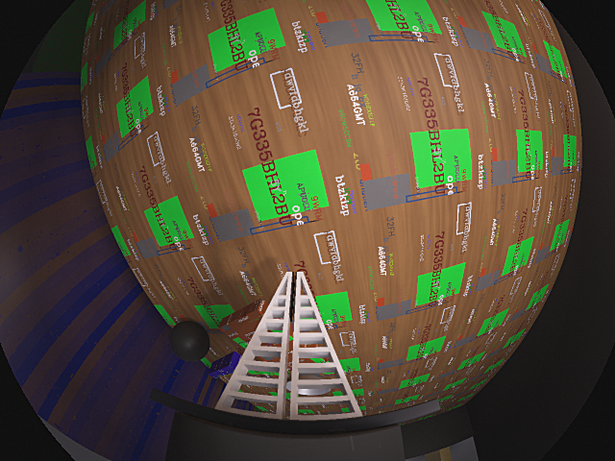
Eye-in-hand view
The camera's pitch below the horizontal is 65°.
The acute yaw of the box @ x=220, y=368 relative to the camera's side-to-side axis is 46°.
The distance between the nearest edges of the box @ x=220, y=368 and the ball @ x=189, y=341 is 4 centimeters.
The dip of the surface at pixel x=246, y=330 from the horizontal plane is 0°.
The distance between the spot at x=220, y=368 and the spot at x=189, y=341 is 11 centimeters.
